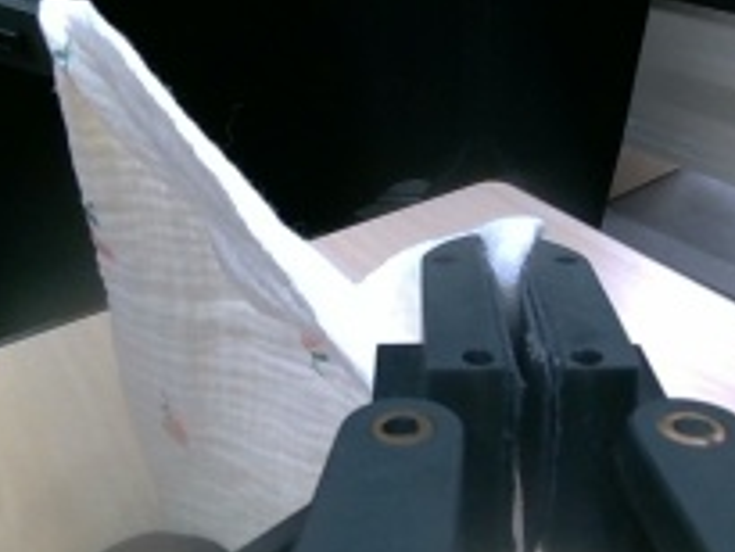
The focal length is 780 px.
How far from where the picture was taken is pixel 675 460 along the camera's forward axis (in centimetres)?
6.3

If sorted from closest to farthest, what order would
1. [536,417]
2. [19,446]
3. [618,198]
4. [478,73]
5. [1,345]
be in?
[536,417]
[19,446]
[1,345]
[478,73]
[618,198]

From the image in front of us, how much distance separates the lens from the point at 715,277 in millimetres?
1754

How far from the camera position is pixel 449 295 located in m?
0.092

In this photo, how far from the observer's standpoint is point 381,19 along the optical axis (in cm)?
110.3

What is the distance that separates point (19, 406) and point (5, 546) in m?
0.124

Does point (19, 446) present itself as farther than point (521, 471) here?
Yes

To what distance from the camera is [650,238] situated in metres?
1.917

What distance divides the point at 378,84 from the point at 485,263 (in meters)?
1.082

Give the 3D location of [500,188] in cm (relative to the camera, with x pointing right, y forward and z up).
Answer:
(14.0, 80.6, 9.2)

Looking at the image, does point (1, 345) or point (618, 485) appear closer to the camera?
point (618, 485)

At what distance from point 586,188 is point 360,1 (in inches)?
24.27

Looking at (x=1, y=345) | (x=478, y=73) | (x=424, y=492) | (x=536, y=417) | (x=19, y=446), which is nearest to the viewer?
(x=424, y=492)

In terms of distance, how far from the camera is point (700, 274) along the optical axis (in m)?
1.767

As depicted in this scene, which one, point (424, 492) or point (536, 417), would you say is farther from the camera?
point (536, 417)

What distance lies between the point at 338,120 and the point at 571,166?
1.674 ft

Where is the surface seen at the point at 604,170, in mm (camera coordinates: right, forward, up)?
(454, 1457, 203)

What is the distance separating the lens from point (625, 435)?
0.069 m

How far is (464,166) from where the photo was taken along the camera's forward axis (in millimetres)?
1303

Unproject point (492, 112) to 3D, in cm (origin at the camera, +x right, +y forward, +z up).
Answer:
(21.2, 128.9, 27.4)

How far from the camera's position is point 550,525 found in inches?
3.10

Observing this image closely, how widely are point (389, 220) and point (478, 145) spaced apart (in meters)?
0.587

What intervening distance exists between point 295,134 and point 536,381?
41.64 inches
